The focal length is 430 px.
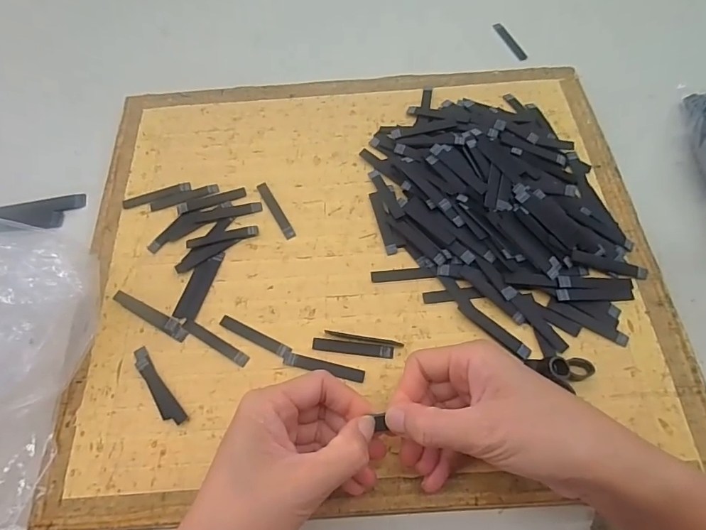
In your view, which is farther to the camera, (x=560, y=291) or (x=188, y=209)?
(x=188, y=209)

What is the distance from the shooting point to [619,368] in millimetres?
310

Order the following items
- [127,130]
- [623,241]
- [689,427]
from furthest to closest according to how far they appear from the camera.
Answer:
[127,130] > [623,241] > [689,427]

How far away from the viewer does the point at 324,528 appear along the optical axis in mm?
291

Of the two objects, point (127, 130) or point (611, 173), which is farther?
point (127, 130)

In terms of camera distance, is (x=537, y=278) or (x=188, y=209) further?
(x=188, y=209)

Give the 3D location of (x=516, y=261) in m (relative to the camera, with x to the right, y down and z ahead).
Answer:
(0.128, -0.002, 0.337)

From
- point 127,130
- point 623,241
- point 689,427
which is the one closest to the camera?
point 689,427

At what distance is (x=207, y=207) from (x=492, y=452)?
29.6 cm

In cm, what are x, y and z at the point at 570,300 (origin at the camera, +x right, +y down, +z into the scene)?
(16.6, 2.7, 33.0)

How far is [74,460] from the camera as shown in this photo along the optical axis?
0.30 m

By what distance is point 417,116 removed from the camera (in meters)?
0.42

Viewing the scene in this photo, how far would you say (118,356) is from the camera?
329mm

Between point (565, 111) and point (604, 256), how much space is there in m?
0.16

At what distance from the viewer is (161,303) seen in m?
0.35

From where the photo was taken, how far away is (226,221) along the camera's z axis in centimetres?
37.6

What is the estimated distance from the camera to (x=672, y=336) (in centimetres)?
31.9

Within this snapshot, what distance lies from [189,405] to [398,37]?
48.8 centimetres

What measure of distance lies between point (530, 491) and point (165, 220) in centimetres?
35.1

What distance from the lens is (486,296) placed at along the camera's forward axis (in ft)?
1.10

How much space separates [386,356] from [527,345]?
0.343 feet

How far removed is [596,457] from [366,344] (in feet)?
0.53

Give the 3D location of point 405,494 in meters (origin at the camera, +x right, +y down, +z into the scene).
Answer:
(0.035, 0.150, 0.283)
